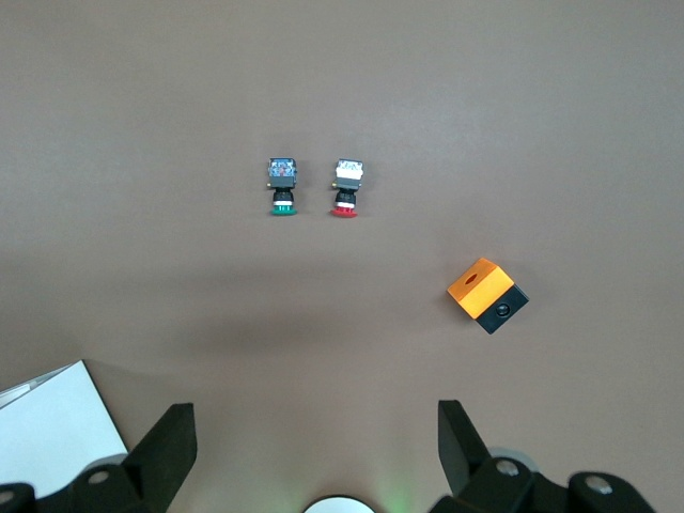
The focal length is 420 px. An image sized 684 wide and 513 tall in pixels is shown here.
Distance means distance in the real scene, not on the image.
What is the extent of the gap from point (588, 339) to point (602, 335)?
0.070 ft

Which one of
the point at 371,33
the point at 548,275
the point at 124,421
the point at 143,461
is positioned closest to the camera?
the point at 143,461

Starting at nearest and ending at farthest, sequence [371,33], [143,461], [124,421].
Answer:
[143,461]
[371,33]
[124,421]

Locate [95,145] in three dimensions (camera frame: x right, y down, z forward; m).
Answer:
(-0.365, -0.165, 0.600)

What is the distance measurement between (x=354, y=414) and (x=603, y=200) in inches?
19.37

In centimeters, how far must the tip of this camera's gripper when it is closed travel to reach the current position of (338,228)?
45.8

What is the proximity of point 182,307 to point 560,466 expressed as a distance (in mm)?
656

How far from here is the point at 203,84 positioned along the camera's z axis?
1.909 ft

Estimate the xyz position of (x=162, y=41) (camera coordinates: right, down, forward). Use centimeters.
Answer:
(-25.4, -30.4, 57.3)

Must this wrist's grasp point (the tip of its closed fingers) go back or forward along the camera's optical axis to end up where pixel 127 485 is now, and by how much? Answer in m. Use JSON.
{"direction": "back", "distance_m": 0.063}

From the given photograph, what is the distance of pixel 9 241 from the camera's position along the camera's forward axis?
2.058 ft

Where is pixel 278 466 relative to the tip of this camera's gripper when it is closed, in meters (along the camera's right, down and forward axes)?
(-0.099, 0.285, 0.516)

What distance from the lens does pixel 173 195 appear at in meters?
0.610

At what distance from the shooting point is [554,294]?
0.615 metres

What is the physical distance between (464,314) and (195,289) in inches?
16.21

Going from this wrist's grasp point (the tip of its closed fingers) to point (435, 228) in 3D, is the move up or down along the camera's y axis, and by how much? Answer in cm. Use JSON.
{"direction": "up", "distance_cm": 10.4}

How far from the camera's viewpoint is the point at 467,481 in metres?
0.114

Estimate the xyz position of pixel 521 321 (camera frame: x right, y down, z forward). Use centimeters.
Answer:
(26.7, 9.5, 62.4)

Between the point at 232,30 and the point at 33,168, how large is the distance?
35.8 cm

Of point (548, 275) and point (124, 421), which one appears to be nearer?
point (548, 275)

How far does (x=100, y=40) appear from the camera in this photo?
57.5 centimetres

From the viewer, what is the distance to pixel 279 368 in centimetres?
64.9

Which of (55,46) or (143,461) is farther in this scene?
(55,46)

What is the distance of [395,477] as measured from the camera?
67.7cm

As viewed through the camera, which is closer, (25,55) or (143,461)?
(143,461)

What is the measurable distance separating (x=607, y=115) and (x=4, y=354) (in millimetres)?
980

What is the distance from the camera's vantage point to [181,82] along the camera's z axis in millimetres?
582
